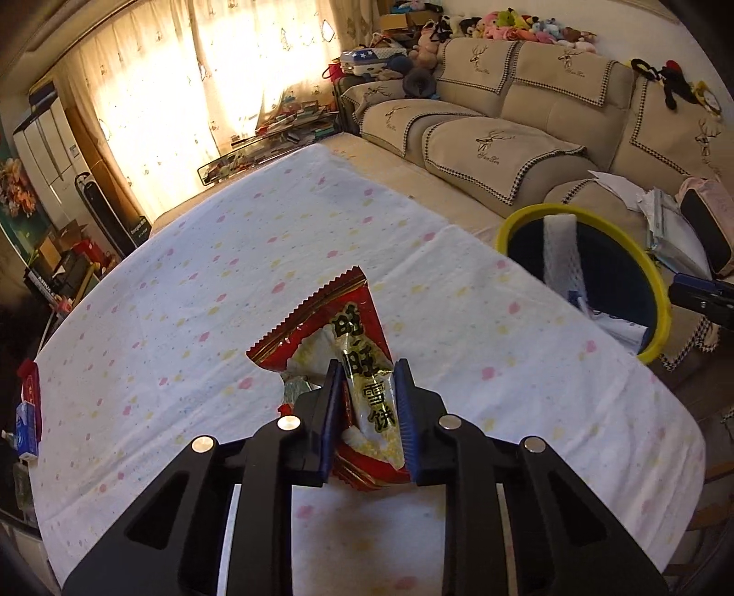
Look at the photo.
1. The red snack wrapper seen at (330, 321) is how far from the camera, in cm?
12.0cm
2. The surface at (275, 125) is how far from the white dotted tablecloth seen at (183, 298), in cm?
240.6cm
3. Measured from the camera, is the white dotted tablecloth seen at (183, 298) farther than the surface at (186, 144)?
nope
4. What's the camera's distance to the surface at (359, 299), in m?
0.121m
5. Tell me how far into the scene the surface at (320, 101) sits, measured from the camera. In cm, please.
215.1cm
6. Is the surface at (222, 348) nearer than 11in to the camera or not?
yep
